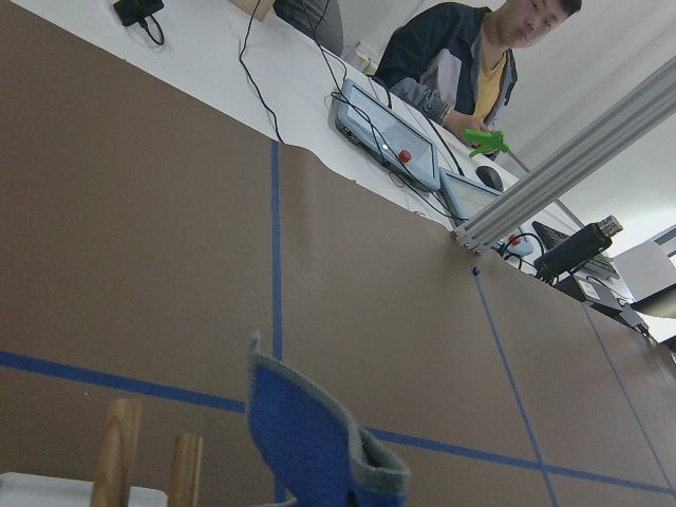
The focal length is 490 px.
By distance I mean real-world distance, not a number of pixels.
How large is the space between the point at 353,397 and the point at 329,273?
0.518 feet

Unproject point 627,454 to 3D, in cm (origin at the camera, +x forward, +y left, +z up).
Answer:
(82.8, -49.0, -33.6)

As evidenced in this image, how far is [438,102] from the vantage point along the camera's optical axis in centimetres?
165.7

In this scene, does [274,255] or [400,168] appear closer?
[274,255]

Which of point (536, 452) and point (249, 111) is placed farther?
point (249, 111)

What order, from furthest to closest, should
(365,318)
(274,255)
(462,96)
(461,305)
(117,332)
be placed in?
1. (462,96)
2. (461,305)
3. (365,318)
4. (274,255)
5. (117,332)

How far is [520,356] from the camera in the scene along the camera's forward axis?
0.79 m

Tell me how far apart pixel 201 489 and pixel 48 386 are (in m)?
0.13

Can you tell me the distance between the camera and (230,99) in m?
0.88

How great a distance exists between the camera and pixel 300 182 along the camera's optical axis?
26.40 inches

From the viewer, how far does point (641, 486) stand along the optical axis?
0.79 meters

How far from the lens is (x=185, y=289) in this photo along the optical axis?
0.45 metres

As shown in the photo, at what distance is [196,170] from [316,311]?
0.676ft

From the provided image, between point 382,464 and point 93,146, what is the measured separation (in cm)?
43.5

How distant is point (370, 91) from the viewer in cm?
135.0

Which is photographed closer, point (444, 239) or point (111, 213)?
point (111, 213)

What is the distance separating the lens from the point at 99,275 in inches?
15.78

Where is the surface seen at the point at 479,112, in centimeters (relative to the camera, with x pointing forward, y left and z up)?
(185.2, -52.9, 54.3)

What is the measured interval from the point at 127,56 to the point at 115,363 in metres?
0.58

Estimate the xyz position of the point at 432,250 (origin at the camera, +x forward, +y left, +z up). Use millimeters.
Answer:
(802, -153, 9)

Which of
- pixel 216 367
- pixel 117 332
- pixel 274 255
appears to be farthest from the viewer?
pixel 274 255

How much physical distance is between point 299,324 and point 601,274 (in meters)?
1.49

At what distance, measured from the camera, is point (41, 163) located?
427mm
